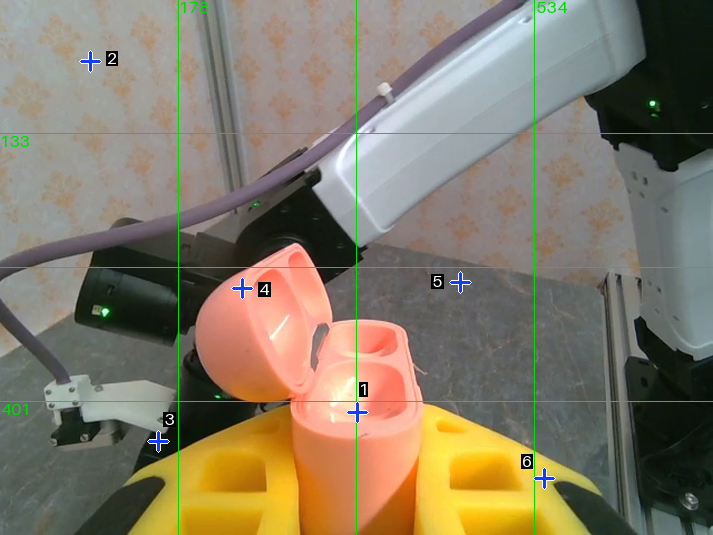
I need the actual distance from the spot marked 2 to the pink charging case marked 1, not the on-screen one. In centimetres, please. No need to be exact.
73 centimeters
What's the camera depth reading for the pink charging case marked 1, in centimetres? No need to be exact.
7 centimeters
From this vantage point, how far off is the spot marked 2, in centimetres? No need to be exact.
62 centimeters
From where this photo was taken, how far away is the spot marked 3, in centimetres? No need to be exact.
28 centimeters
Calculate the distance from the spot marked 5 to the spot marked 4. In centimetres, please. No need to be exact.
66 centimeters
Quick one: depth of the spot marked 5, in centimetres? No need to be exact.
69 centimeters
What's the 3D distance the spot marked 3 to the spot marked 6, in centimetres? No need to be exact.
27 centimeters
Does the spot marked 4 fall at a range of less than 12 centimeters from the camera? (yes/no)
yes
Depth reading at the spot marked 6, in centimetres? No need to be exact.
6 centimeters
